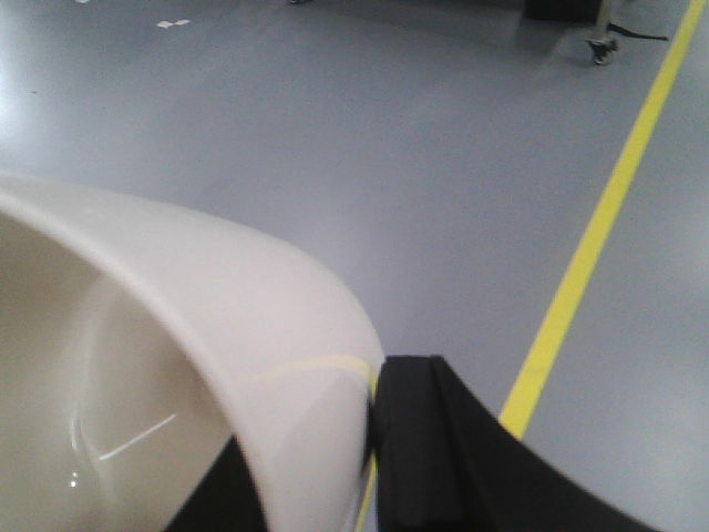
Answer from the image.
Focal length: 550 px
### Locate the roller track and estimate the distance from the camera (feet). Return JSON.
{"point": null, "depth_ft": null}

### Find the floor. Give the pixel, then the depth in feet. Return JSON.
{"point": [367, 144], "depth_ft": 5.9}

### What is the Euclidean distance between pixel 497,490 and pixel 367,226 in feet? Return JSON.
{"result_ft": 4.9}

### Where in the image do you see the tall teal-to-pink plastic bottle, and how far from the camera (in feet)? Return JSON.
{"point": null, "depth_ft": null}

